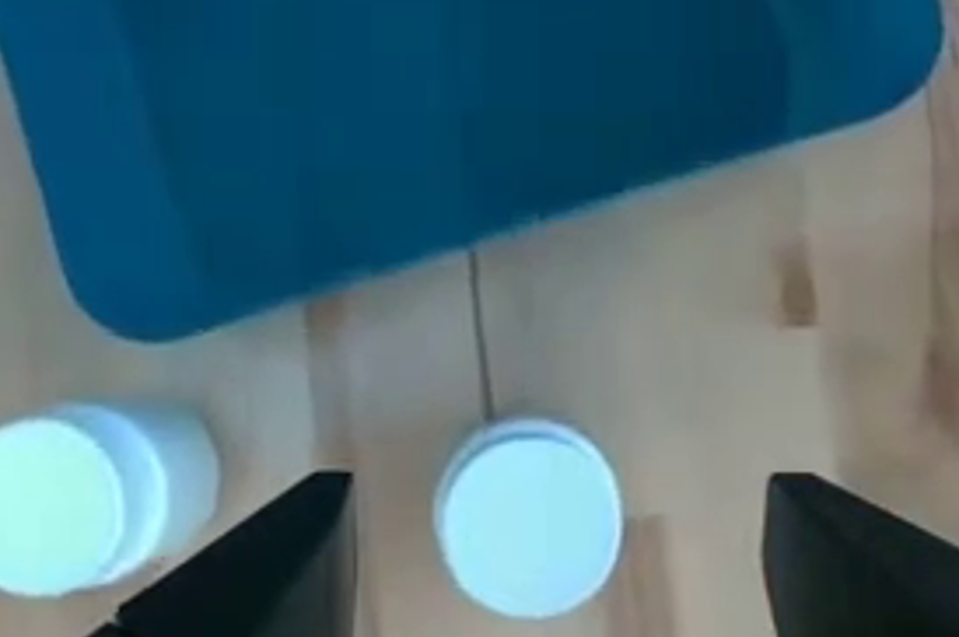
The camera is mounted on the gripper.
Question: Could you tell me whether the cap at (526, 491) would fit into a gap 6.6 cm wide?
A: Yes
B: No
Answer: A: Yes

